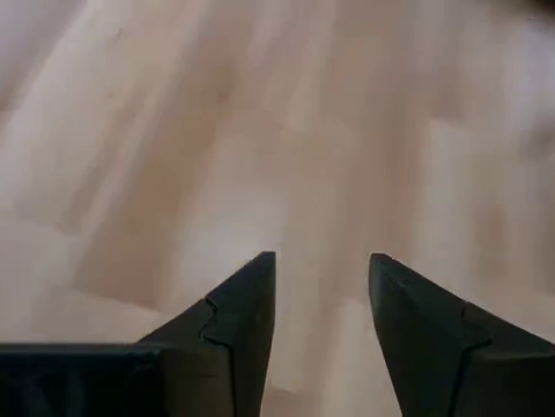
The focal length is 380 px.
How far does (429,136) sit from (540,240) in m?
0.105

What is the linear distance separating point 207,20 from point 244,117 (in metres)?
0.065

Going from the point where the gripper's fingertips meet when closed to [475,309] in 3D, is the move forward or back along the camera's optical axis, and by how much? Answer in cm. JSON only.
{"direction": "back", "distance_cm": 3.9}

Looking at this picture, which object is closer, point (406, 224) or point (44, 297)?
point (44, 297)

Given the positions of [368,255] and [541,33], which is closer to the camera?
[368,255]

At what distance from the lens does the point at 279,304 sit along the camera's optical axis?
17.9cm

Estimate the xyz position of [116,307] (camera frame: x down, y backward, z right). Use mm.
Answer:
(41, -158, -67)

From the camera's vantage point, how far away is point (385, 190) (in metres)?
0.219

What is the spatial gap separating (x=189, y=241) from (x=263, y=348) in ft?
0.330

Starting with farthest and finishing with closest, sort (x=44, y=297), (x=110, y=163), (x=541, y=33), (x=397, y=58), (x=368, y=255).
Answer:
1. (x=541, y=33)
2. (x=397, y=58)
3. (x=368, y=255)
4. (x=110, y=163)
5. (x=44, y=297)

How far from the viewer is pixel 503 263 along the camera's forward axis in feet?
0.755

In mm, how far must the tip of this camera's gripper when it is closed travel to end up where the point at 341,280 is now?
88

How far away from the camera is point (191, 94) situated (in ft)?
0.656

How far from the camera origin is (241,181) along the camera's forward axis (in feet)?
0.633

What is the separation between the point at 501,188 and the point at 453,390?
0.230 meters

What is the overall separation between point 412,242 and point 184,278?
128 mm

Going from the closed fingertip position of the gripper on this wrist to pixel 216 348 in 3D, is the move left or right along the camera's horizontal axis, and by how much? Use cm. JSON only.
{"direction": "left", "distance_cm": 2.4}

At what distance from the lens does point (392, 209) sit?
217mm

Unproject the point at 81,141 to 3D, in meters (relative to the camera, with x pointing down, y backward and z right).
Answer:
(-0.031, -0.175, -0.090)

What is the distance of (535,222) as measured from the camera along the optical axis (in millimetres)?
250

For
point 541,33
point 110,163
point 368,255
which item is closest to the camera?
point 110,163

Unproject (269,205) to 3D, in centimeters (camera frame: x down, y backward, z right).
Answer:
(-0.2, -19.4, -0.4)

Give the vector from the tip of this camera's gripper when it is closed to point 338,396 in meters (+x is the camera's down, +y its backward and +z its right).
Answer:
(0.069, -0.065, 0.014)

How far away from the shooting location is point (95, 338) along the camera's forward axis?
0.152m

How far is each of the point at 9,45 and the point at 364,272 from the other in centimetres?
20.5

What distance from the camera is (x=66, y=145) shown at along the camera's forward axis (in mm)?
172

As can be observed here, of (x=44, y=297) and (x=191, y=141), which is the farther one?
(x=191, y=141)
